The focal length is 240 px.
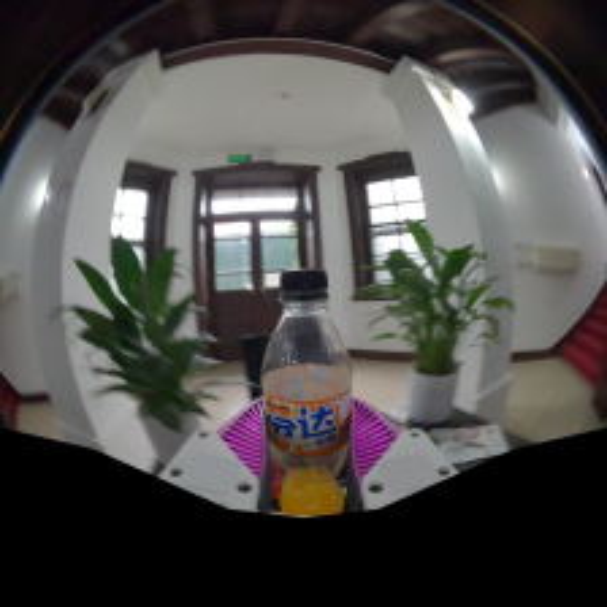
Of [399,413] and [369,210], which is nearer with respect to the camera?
[399,413]

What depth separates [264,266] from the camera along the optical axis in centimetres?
350.4

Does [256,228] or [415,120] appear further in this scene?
[256,228]

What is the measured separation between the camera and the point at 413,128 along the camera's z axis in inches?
47.34

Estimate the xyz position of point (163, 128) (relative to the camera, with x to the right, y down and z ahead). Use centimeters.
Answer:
(-182.1, -223.9, 195.5)

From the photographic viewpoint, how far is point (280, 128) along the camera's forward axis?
8.308 ft

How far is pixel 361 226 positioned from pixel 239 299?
212.4cm

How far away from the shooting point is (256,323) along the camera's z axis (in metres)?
3.529

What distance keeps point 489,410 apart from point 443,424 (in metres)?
0.936

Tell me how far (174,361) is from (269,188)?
3.691 metres

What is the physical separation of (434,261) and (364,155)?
321.2 centimetres

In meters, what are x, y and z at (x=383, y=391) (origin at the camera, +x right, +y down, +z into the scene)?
(0.756, 0.862, 2.087)

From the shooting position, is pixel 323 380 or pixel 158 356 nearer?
pixel 323 380

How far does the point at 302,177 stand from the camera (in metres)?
3.307

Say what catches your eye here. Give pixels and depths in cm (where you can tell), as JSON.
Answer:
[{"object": "green sign", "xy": [239, 158], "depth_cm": 296.1}, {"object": "clear plastic bottle", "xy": [304, 394]}, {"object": "dark cap", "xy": [304, 283]}, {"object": "dark-framed double door", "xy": [253, 253], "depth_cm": 345.8}]

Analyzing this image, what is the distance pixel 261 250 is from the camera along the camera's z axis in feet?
11.433

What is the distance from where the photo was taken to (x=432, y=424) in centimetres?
52.6

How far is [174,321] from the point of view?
396 millimetres
